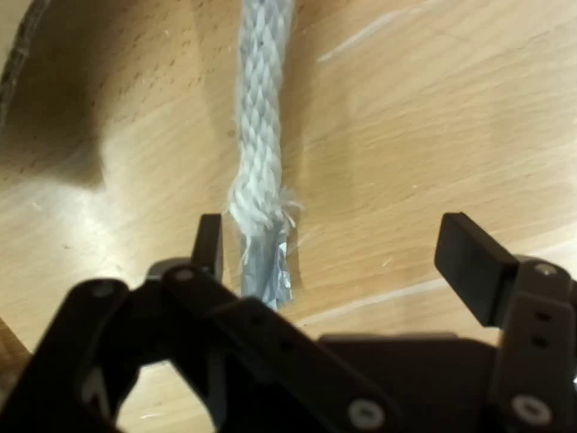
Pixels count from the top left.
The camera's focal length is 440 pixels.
<question>Give me the depth of the spot at x=532, y=162. I need it in centimeters. A rough figure will do.</question>
<answer>20 cm</answer>
<question>Give me the depth of the spot at x=560, y=151. I need it in centimeters. A rough figure will do.</question>
<answer>19 cm</answer>
<question>Give me the depth of the spot at x=276, y=168. I need it in centimeters. A rough figure will do.</question>
<answer>18 cm</answer>
<question>Give me the depth of the spot at x=141, y=221. I need it in centimeters. A rough figure will do.</question>
<answer>21 cm</answer>
